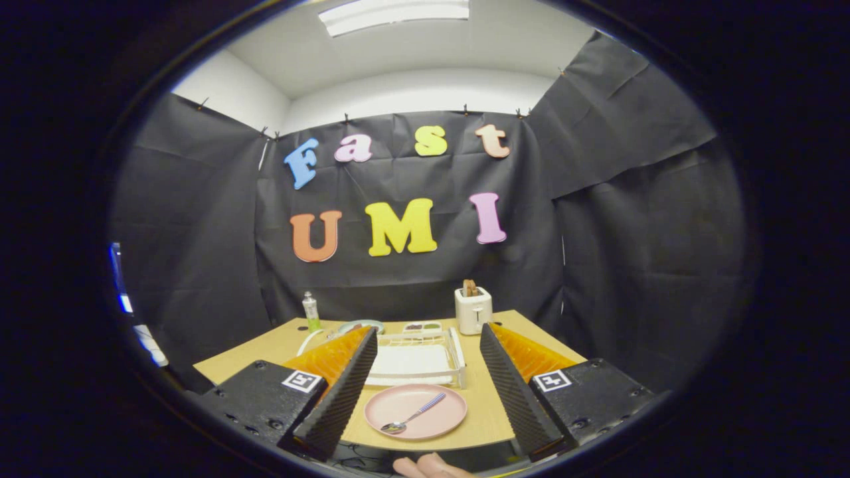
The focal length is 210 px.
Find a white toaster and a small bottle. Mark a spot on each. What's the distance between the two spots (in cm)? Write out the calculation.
White toaster: at (473, 309), depth ≈ 72.8 cm
Small bottle: at (310, 311), depth ≈ 75.4 cm
Gap across the image ≈ 65.8 cm
Depth gap = 75.4 - 72.8 = 2.6 cm
Distance = √(gap across the image² + depth gap²) = √(65.8² + 2.6²) = 65.9 cm
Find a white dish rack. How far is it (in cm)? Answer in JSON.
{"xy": [418, 362], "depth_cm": 52.9}
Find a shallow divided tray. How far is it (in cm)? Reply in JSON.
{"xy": [423, 326], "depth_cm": 83.5}
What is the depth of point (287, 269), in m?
1.021
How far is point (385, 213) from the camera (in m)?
1.087
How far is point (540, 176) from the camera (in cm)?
114.0
